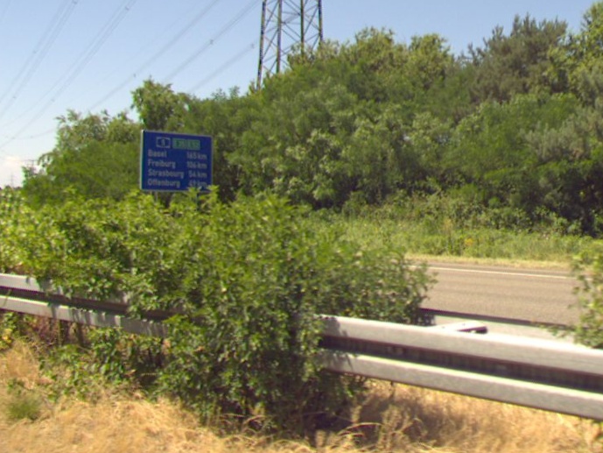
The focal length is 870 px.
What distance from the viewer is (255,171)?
136ft

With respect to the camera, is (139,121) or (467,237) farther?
(139,121)

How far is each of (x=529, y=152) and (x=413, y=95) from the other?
916 inches

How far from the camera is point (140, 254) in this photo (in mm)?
6500

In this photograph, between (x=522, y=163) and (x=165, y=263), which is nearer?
(x=165, y=263)

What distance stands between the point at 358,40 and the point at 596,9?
620 inches

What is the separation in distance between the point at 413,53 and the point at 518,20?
11.0m

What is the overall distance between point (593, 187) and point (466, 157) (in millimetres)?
9112

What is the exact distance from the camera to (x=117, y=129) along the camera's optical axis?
55368mm

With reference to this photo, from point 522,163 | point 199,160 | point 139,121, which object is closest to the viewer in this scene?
point 522,163

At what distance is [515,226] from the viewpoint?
104ft

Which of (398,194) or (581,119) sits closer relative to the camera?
(581,119)

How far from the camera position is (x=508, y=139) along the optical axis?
31222 millimetres

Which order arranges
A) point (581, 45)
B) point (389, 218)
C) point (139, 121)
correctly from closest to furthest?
1. point (389, 218)
2. point (581, 45)
3. point (139, 121)

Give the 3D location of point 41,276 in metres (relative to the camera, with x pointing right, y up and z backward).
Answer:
(-2.28, -0.42, -8.06)

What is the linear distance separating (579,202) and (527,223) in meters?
2.02

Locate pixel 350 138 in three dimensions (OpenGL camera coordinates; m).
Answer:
(2.05, 3.50, -35.87)

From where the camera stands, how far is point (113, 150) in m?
49.1

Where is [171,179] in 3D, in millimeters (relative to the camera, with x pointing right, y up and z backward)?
(-6078, 2211, -42502)

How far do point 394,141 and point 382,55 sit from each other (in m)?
18.0

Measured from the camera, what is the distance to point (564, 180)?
92.9ft

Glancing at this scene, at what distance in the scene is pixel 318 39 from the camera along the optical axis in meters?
67.4

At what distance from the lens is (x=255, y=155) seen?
4140 cm
